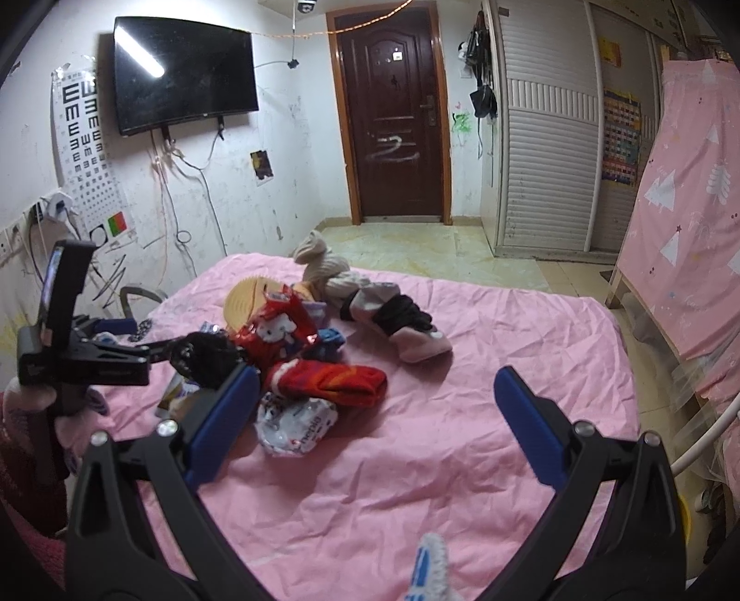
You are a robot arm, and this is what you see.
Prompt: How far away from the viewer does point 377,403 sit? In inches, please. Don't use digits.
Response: eight inches

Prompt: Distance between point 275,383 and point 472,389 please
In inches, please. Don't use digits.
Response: six inches

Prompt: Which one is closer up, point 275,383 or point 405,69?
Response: point 275,383

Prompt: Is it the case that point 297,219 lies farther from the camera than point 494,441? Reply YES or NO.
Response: YES

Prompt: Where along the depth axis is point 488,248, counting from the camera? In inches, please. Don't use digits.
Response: eighty inches

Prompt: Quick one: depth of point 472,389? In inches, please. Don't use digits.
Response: eight inches

